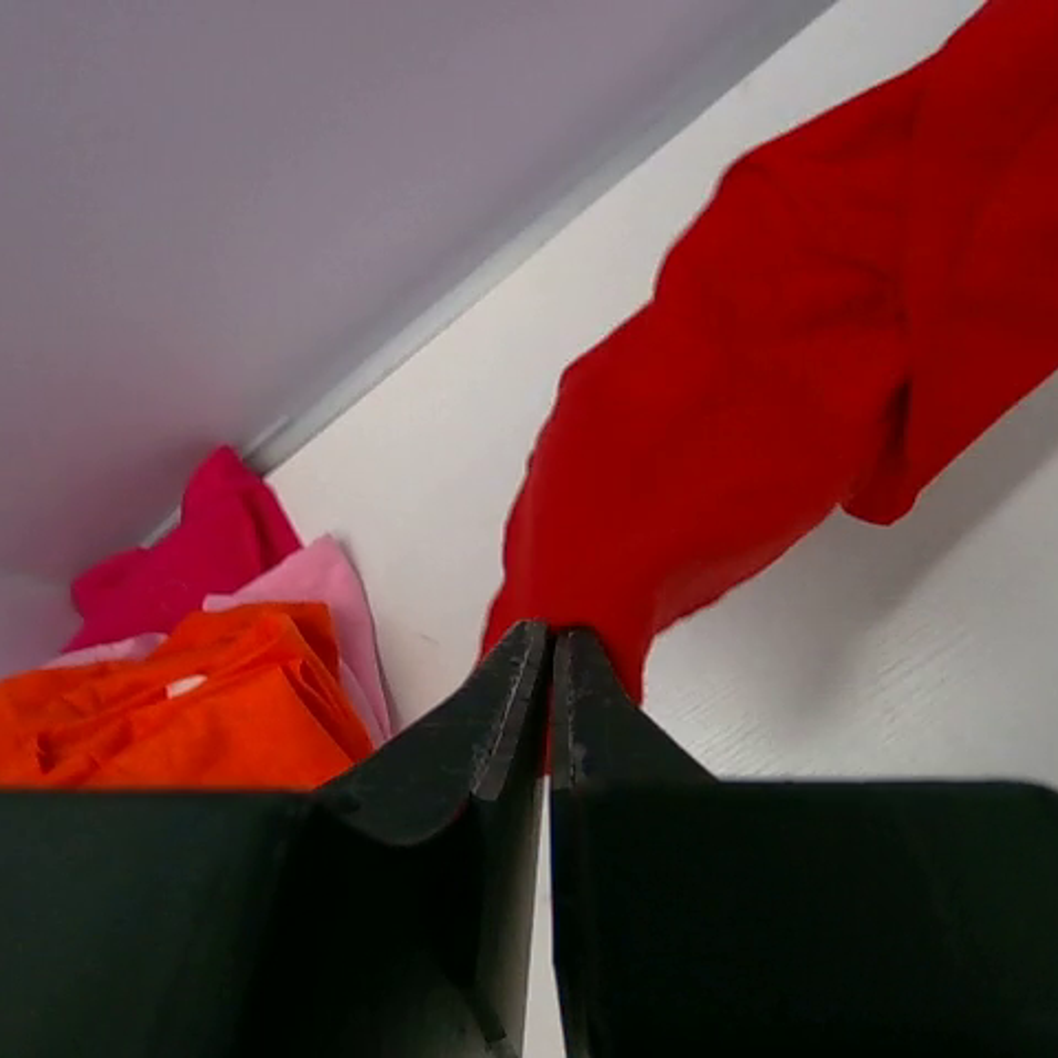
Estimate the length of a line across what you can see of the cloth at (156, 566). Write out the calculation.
Actual size ~ 17.1 cm
Endpoints: (82, 616), (269, 491)
Size in pixels = sqrt((269 - 82)**2 + (616 - 491)**2) = 225 px
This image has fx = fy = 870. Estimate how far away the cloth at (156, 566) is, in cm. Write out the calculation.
Distance = focal length * actual size / size in pixels = 870 * 17.1 / 225 = 66.1 cm
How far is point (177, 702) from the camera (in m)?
0.491
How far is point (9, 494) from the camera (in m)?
0.570
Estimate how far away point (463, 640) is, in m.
0.580
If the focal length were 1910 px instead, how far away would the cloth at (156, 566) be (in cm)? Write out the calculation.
Distance = focal length * actual size / size in pixels = 1910 * 17.1 / 225 = 145.2 cm
